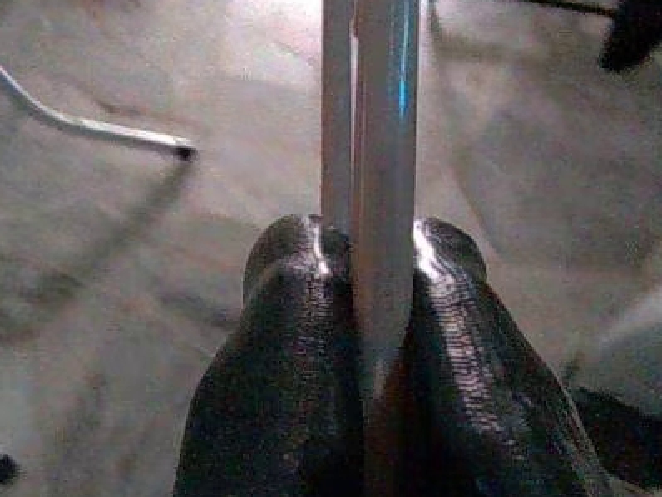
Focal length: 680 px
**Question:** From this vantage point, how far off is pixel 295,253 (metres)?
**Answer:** Close to 0.075 m.

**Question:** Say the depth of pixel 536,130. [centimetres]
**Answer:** Maybe 106.2 cm.

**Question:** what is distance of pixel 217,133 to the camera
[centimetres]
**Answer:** The depth is 102.4 cm.

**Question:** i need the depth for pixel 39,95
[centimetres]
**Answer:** Depth: 104.7 cm.

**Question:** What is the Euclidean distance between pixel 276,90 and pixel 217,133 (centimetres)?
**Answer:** Best guess: 12.9 cm.

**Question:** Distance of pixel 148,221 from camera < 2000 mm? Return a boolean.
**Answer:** true

